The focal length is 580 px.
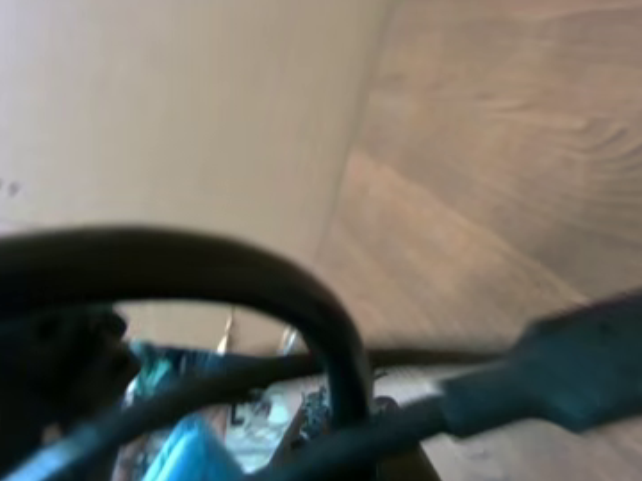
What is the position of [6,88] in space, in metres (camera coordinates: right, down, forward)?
(-0.419, -0.205, 0.795)

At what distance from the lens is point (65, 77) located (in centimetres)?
80.4

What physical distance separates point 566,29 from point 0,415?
497 mm

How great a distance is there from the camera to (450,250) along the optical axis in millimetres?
591

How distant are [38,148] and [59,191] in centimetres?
6.5

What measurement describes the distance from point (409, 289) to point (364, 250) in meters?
0.146

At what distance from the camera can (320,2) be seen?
32.97 inches

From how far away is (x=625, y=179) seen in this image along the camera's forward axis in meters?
0.396

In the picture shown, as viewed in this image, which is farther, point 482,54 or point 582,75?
point 482,54

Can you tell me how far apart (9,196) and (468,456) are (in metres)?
0.699

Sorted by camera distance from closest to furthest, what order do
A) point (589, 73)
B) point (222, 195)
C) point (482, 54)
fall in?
point (589, 73) → point (482, 54) → point (222, 195)

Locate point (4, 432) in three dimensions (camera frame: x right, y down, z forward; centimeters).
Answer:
(-7.6, 4.6, 14.7)

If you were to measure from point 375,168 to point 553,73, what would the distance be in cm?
34.1

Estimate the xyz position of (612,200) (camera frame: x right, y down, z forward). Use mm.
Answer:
(213, -29, 405)

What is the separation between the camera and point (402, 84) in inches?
30.14

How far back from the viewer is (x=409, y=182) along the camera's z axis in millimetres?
701

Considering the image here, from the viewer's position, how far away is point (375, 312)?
2.376 feet

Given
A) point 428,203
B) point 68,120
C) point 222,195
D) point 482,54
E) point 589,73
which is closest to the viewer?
point 589,73

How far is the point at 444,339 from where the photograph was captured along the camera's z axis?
57.5 cm

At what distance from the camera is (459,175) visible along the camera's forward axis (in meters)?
0.600

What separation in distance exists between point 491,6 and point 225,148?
0.444 m

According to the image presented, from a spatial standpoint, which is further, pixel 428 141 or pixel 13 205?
pixel 13 205

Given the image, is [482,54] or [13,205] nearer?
[482,54]
